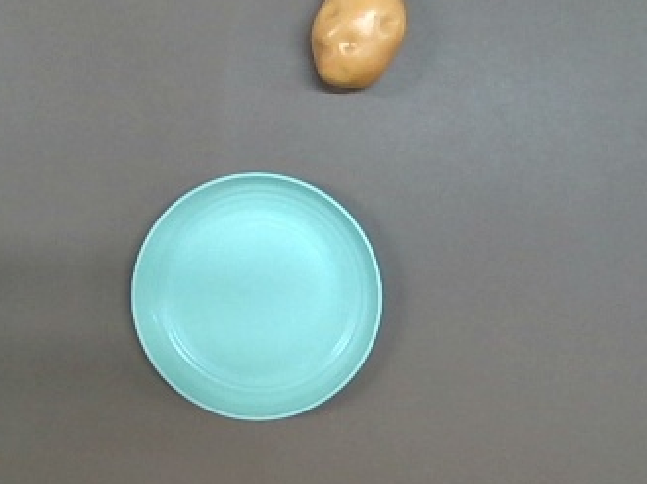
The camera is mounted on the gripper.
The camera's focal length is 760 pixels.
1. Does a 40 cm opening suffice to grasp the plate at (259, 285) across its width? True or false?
true
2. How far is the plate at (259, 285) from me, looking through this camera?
roughly 61.3 cm
